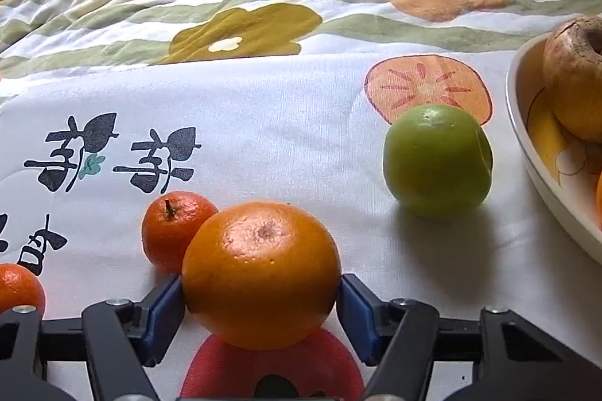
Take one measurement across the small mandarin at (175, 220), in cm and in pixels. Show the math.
Actual size ≈ 3.8 cm
Opposite edges: (150, 261), (193, 192)
Size in the image = √((193 − 150)² + (261 − 192)²) = 81 px
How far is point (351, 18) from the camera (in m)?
0.620
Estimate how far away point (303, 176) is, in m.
0.227
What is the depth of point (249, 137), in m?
0.252
